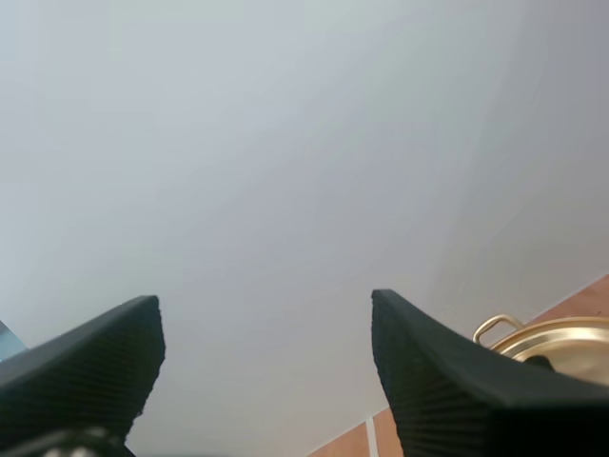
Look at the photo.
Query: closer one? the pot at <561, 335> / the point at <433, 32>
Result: The pot at <561, 335>.
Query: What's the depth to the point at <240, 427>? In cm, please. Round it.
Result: 55 cm.
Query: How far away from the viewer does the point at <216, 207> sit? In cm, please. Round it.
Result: 48 cm.
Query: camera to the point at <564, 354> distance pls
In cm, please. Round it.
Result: 31 cm.
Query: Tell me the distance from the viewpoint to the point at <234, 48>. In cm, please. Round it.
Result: 44 cm.
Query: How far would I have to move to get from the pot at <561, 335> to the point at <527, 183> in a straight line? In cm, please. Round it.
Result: 20 cm.
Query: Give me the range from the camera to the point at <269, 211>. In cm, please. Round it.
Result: 48 cm.
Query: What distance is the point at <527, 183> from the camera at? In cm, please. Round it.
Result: 46 cm.
